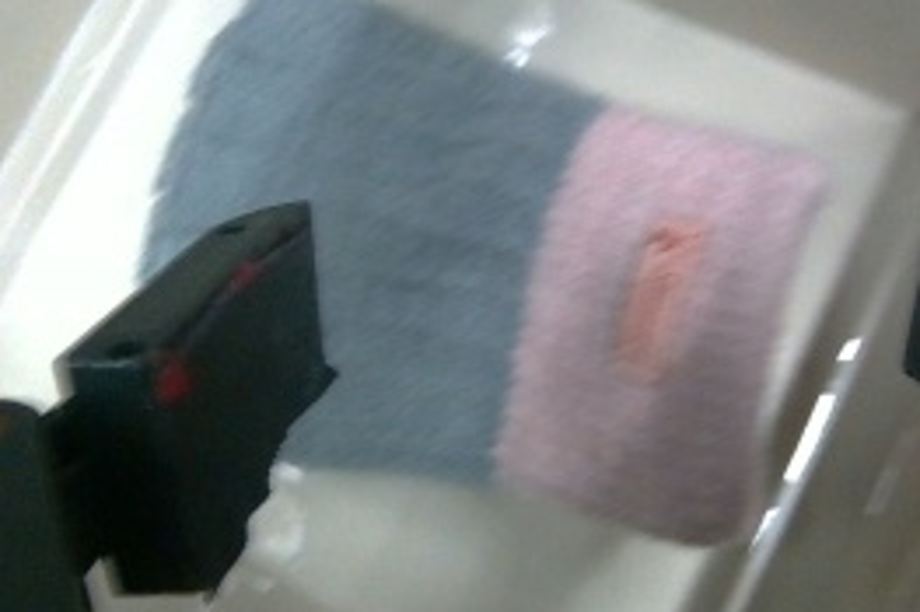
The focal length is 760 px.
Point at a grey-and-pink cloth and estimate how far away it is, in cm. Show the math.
Location: (557, 232)
Edges: (413, 470), (555, 83)
Size in pixels = √((555 - 413)² + (470 - 83)²) = 412 px
Actual size ≈ 9.1 cm
Depth = focal length × actual size / size in pixels = 760 × 9.1 / 412 = 16.8 cm
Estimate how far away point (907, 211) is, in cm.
18.4
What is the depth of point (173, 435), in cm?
6.5
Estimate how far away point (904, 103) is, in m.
0.185
